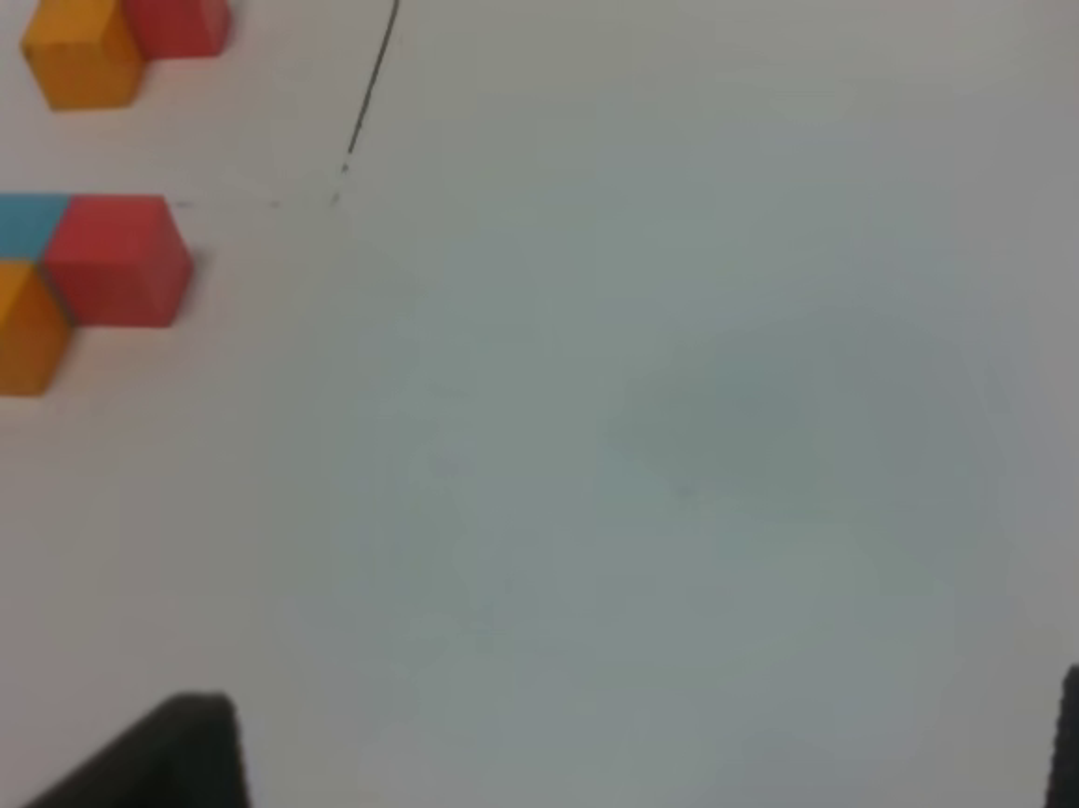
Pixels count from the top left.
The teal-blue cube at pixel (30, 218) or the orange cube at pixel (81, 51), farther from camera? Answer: orange cube
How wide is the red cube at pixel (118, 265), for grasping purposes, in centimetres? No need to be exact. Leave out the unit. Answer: 6
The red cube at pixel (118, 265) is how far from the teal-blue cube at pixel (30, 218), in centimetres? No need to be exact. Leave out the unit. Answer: 5
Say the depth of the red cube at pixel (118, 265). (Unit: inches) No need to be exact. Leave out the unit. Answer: 17
